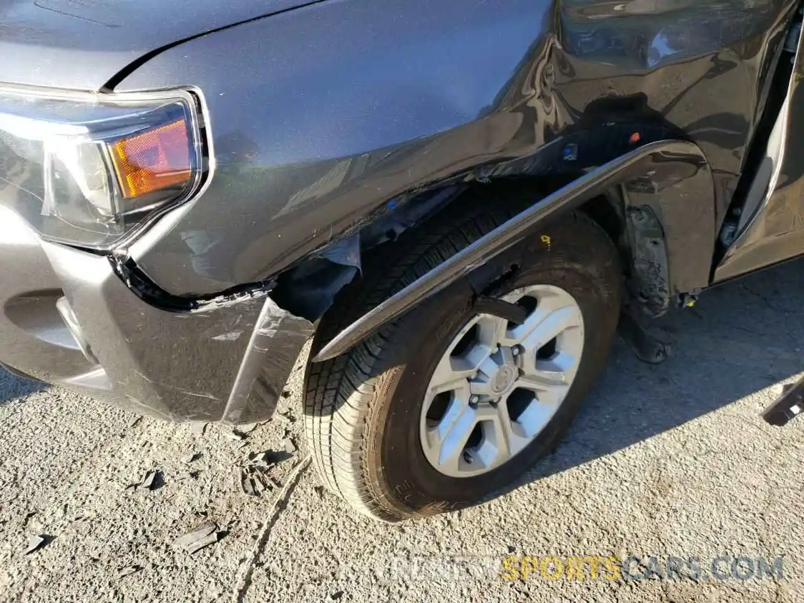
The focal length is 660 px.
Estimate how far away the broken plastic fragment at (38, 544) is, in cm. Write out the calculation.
Endpoints: (23, 552), (52, 538)
Actual size ~ 10.5 cm
Size in the image = sqrt((52 - 23)**2 + (552 - 538)**2) = 32 px
Distance = focal length * actual size / size in the image = 660 * 10.5 / 32 = 216.6 cm
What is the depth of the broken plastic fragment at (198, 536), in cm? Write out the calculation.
Endpoints: (174, 545), (216, 525)
Actual size ~ 14.7 cm
Size in the image = sqrt((216 - 174)**2 + (545 - 525)**2) = 47 px
Distance = focal length * actual size / size in the image = 660 * 14.7 / 47 = 206.4 cm
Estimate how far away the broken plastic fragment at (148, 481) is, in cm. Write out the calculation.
Endpoints: (137, 486), (159, 486)
Actual size ~ 7.5 cm
Size in the image = 159 - 137 = 22 px
Distance = focal length * actual size / size in the image = 660 * 7.5 / 22 = 225.0 cm
